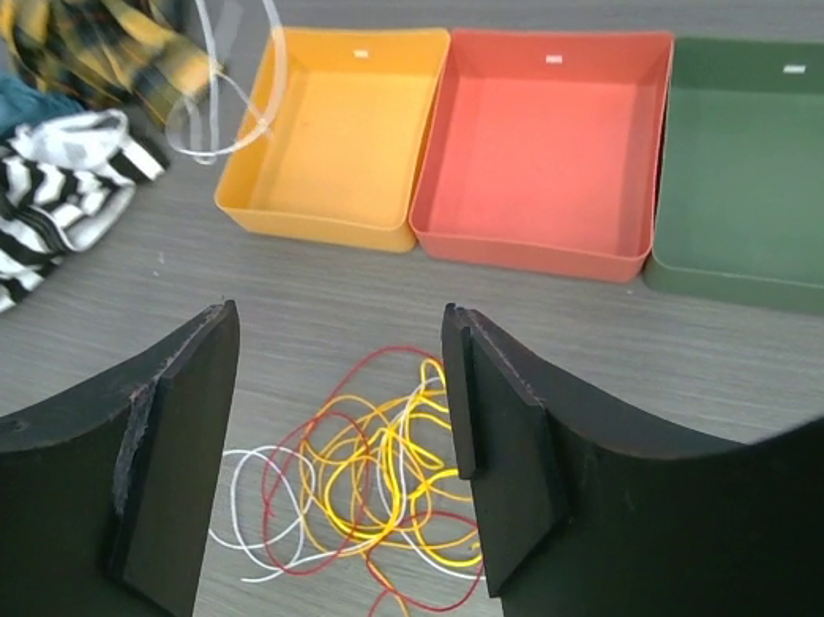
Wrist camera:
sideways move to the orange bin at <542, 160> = Right: 171 mm.
